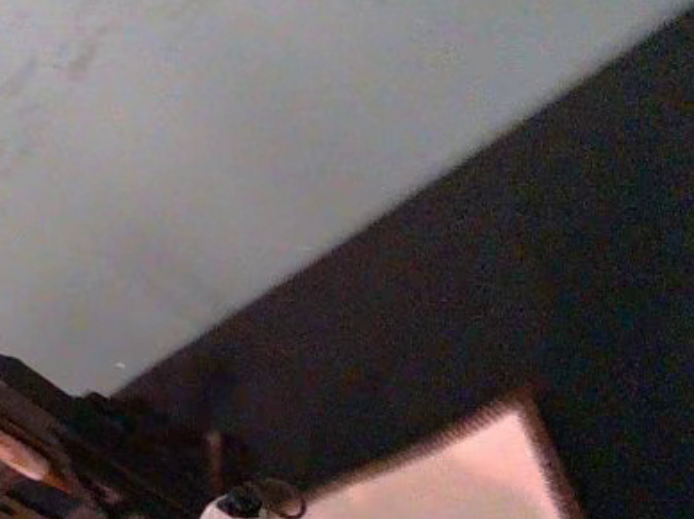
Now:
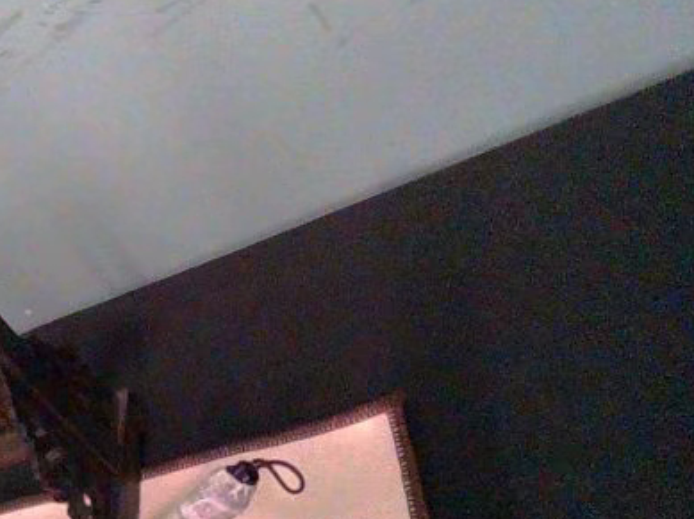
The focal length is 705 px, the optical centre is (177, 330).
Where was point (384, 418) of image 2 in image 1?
[514, 417]
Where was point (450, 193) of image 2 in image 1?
[551, 135]
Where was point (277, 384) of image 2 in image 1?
[383, 397]
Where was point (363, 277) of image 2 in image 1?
[463, 255]
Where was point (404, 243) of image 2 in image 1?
[505, 205]
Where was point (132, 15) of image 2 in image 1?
[144, 32]
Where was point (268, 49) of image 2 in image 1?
[298, 28]
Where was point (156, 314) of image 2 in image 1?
[244, 343]
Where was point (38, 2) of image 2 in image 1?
[47, 46]
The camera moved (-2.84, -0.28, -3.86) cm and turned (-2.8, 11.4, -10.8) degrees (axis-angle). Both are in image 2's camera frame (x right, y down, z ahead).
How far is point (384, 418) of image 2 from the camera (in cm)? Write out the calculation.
Match in image 1: (514, 417)
Lens distortion: small
Corrected for the turn = (514, 417) rotated by (2.8, -11.4, 10.8) degrees = (337, 422)
Disparity in x = 337 - 384 = -47 px
Pixels from centre = 337 - 177 = 160 px
Depth = (focal length * move right - pixels from centre * move ahead) / disparity = (705 * (-2.84) - 160 * (-3.86)) / (-47) = (-2002.2 - (-617.6)) / (-47) = -1384.6 / (-47) = 29.5 cm
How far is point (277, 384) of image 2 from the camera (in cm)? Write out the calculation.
Match in image 1: (383, 397)
Lens distortion: small
Corrected for the turn = (383, 397) rotated by (2.8, -11.4, 10.8) degrees = (225, 384)
Disparity in x = 225 - 277 = -52 px
Pixels from centre = 225 - 177 = 48 px
Depth = (focal length * move right - pixels from centre * move ahead) / disparity = (705 * (-2.84) - 48 * (-3.86)) / (-52) = (-2002.2 - (-185.28)) / (-52) = -1816.92 / (-52) = 34.9 cm
